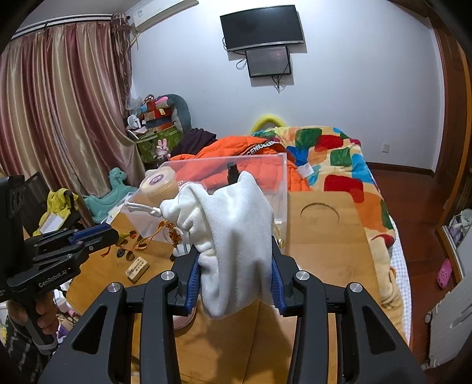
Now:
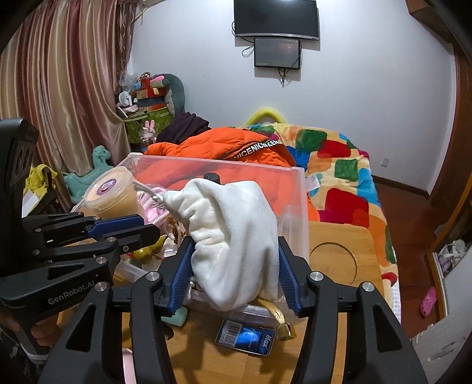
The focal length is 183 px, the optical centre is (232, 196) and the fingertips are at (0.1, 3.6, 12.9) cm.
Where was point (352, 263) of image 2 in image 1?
[336, 216]
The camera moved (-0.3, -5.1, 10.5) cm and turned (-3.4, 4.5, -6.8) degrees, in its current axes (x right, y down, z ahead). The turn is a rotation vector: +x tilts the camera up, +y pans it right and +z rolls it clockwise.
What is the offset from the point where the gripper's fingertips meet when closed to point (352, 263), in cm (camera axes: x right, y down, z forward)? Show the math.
Match in image 1: (336, 216)
Lens distortion: too large to triangulate
Depth by eye ≈ 18.3 cm
Right of the camera ≈ 15.3 cm
Down from the camera ≈ 8.6 cm
From the fingertips = (right, down, depth) − fingertips = (15.3, 8.6, 18.3) − (0.1, 3.6, 12.9) = (15.2, 5.0, 5.4) cm
Between the fingers? no
